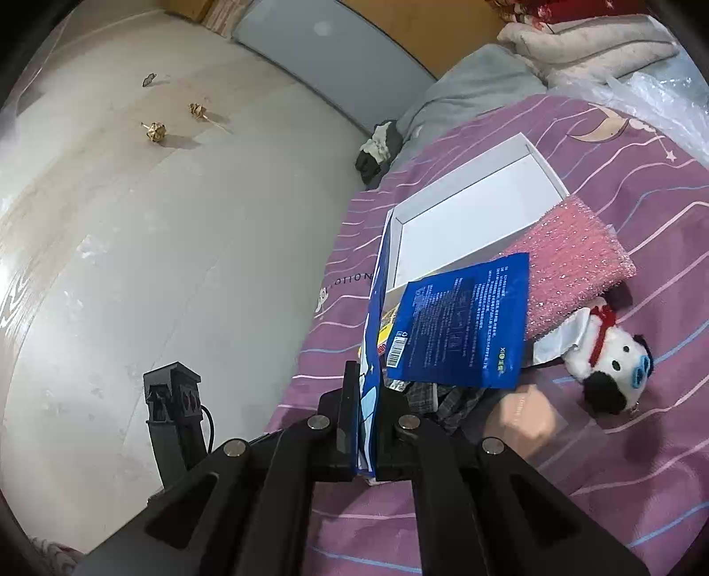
<question>Where along the depth axis is the spot at pixel (219, 257), counting from the camera? No need to be exact. Spell it out.</question>
<answer>fifty-four centimetres</answer>
<question>How far is the spot at pixel (399, 309) from me, looking through this camera? No need to be exact. Spell it out.</question>
<answer>twenty-five centimetres</answer>
<question>Distance of the spot at pixel (517, 322) from the lens? No need to be exact. Spell it out.</question>
<answer>fourteen centimetres</answer>
<question>What distance separates the spot at pixel (219, 257) from the spot at pixel (399, 309)? No need to be exact. Spell it out.</question>
<answer>forty-seven centimetres</answer>
<question>Find the distance between the spot at pixel (306, 134) and the spot at pixel (517, 322). No need to be exact. Spell it out.</question>
<answer>ninety-eight centimetres</answer>
<question>Taking depth into account, what's the distance between the spot at pixel (274, 211) and the spot at pixel (480, 103)? No need to be exact. Spell it out.</question>
<answer>sixty-four centimetres</answer>
<question>What's the range from the camera to the spot at pixel (274, 211)? No need to be exact. Spell it out.</question>
<answer>sixty-eight centimetres</answer>
<question>Tell which is farther away: the spot at pixel (306, 134) or the spot at pixel (480, 103).</question>
<answer>the spot at pixel (306, 134)</answer>
